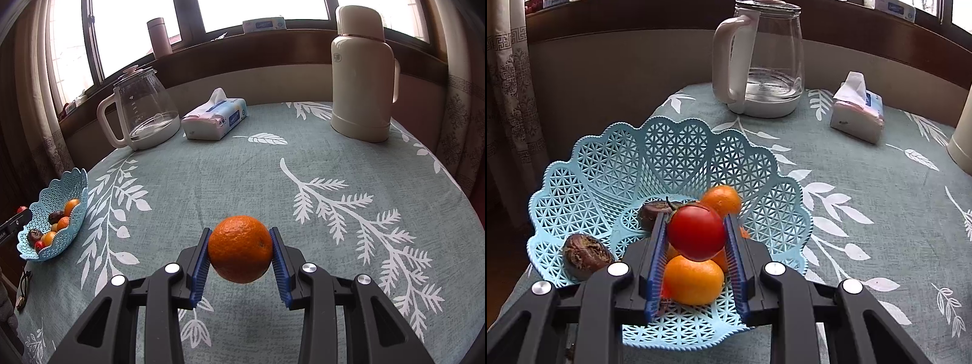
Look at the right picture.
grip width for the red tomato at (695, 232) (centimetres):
2.5
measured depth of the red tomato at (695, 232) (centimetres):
10.6
